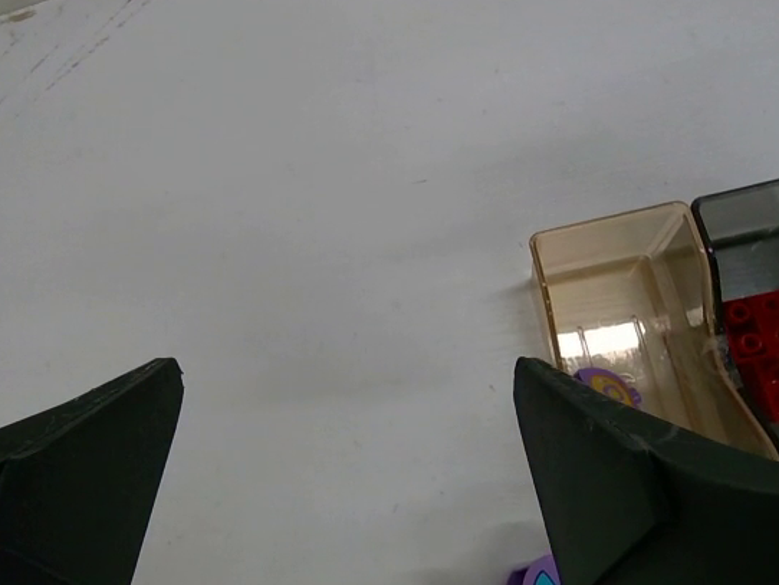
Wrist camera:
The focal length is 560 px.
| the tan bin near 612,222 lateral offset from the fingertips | Right 13.3 cm. |
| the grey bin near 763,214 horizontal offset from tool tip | Right 22.5 cm. |
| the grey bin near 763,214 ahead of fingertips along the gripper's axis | 15.0 cm. |
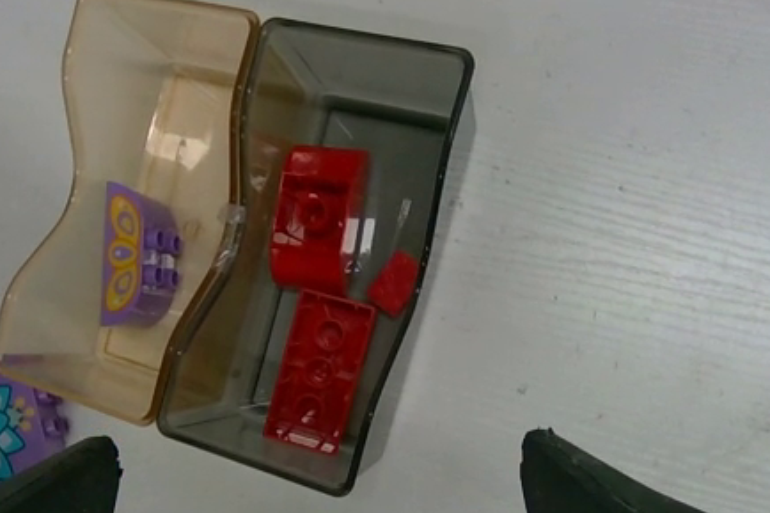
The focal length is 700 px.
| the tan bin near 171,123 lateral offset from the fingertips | Left 7.5 cm. |
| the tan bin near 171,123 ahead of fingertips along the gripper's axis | 21.9 cm. |
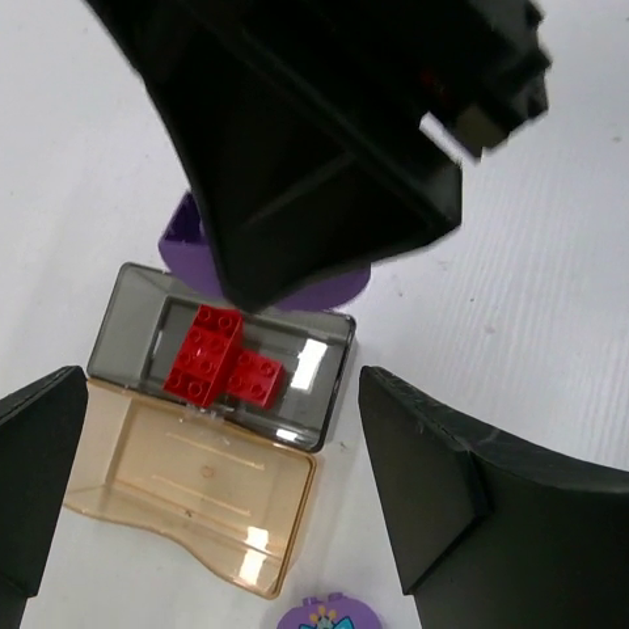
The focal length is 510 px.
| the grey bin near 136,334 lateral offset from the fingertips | Left 6.7 cm. |
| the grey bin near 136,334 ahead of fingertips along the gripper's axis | 14.4 cm. |
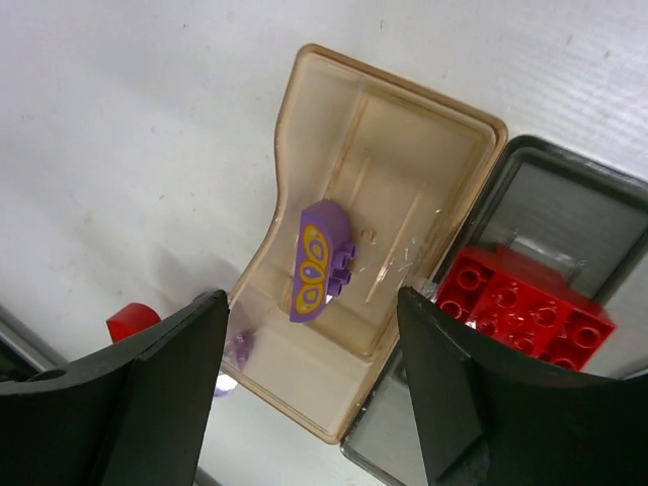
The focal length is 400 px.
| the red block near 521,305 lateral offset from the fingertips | Right 8.3 cm. |
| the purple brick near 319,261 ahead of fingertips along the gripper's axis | 4.1 cm. |
